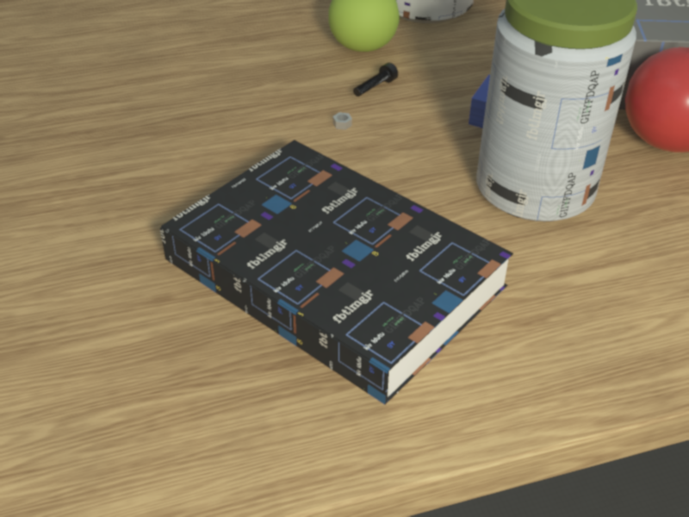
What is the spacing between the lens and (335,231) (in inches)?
21.94

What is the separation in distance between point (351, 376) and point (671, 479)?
101.3 centimetres

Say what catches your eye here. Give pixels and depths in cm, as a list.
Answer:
- nut (342, 121): 68.3 cm
- jar (553, 103): 54.0 cm

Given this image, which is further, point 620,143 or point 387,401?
point 620,143

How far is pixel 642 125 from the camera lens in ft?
2.120

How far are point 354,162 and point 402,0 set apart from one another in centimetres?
21.6

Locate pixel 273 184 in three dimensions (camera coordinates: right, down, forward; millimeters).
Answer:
(-47, -48, 591)

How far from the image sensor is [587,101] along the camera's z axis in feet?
1.768

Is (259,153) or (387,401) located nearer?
(387,401)

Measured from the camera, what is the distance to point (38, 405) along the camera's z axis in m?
0.491

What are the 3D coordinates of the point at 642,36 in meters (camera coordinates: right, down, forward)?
(0.222, -0.165, 0.672)

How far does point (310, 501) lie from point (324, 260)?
0.149 m

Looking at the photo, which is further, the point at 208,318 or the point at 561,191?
the point at 561,191

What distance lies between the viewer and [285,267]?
0.533m

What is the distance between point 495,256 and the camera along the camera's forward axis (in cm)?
54.2

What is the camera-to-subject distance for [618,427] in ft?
1.587

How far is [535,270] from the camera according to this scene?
1.882ft

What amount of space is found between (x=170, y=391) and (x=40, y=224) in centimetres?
17.7
